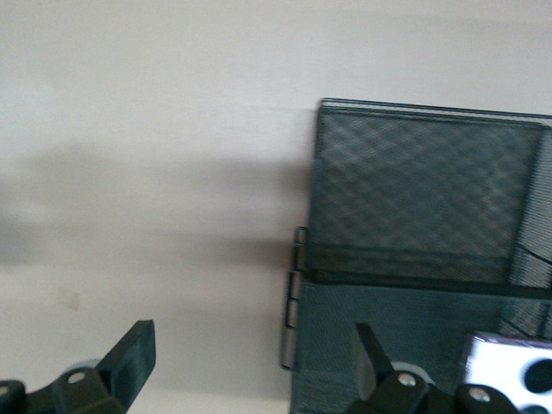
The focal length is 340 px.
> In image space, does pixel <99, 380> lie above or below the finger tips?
below
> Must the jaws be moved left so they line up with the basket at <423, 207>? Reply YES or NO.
NO
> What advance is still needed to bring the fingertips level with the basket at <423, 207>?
21.5 centimeters
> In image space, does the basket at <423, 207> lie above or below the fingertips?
above
